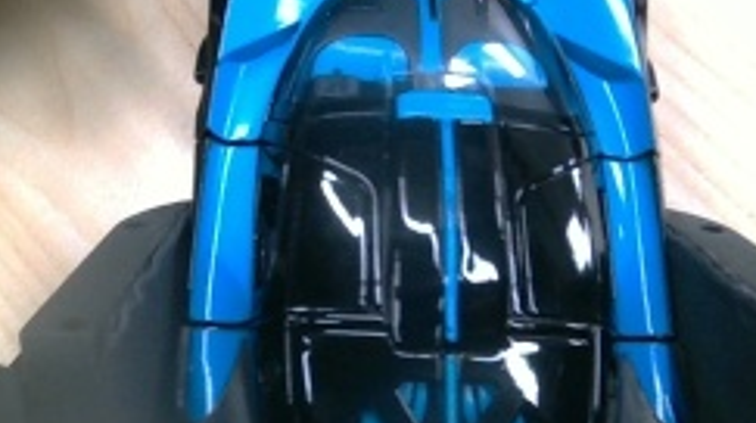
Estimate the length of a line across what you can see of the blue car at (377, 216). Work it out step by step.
Physical span ~ 5.3 cm
Edges: (194, 216), (661, 216)
Span in pixels = 661 - 194 = 467 px
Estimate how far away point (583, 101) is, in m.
0.08
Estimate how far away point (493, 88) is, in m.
0.08
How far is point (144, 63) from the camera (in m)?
0.13
